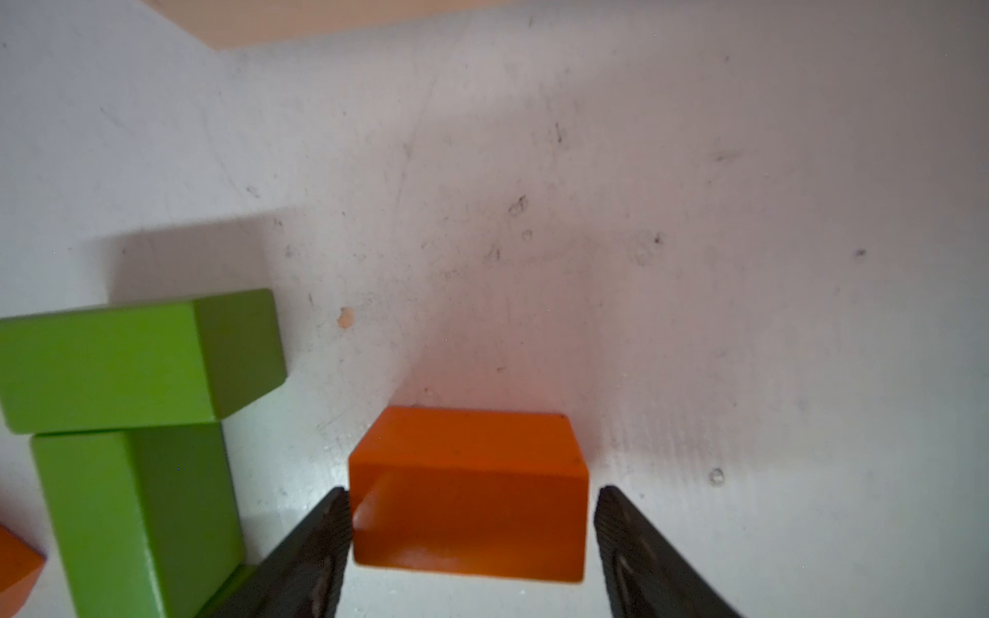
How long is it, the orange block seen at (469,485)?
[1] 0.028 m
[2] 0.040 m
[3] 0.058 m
3

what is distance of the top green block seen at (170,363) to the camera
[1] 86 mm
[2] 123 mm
1

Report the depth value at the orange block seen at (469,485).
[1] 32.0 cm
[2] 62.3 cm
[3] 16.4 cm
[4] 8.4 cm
4

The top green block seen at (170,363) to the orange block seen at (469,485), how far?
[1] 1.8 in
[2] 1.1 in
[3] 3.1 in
3

